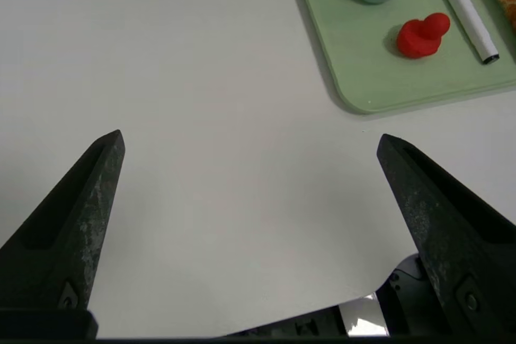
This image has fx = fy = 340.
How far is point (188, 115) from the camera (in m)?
0.35
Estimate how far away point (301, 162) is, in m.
0.34
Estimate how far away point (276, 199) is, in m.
0.33
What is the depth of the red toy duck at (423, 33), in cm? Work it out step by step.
Real size ≈ 3.9 cm
Endpoints: (419, 20), (429, 54)
Size in the image = √((429 − 419)² + (54 − 20)²) = 35 px
Depth = focal length × real size / size in the image = 340 × 3.9 / 35 = 37.9 cm
